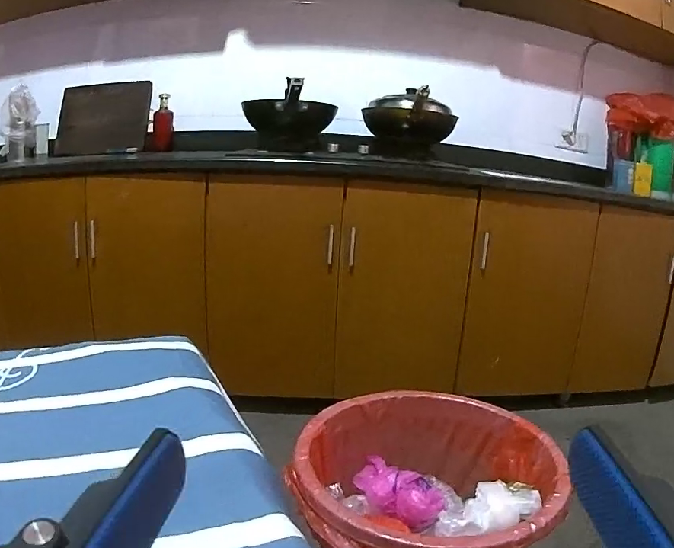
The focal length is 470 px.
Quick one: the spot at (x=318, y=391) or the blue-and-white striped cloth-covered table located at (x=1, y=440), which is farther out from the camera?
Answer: The spot at (x=318, y=391).
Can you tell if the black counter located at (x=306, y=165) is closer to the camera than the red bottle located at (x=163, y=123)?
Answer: Yes.
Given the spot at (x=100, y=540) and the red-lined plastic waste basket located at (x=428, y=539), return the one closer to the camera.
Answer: The spot at (x=100, y=540).
